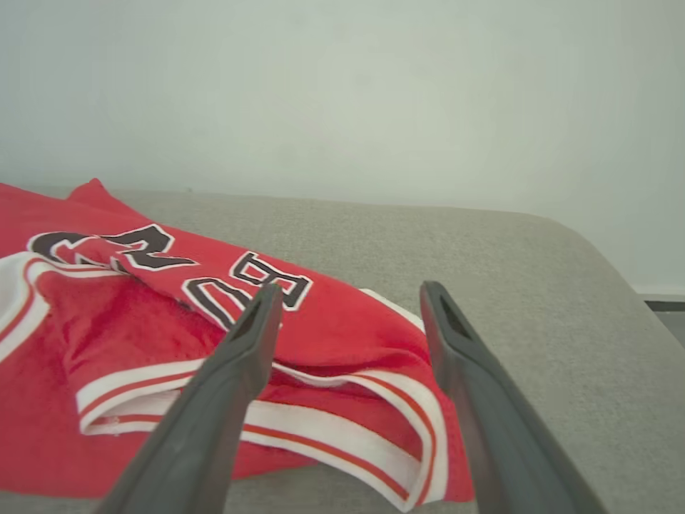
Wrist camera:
> Which is closer to where the photo was taken from, the garment at (143,314) or pixel (509,454)?
Options: pixel (509,454) | the garment at (143,314)
pixel (509,454)
> Which is closer to where the photo was taken from, pixel (275,253) or pixel (19,409)?
Options: pixel (275,253) | pixel (19,409)
pixel (19,409)
> Which is closer to where the photo was taken from, pixel (377,82) or pixel (182,335)?
Options: pixel (182,335) | pixel (377,82)
pixel (182,335)
> Can you tell if pixel (519,108) is more than 8 inches away from the camera?
Options: Yes | No
Yes
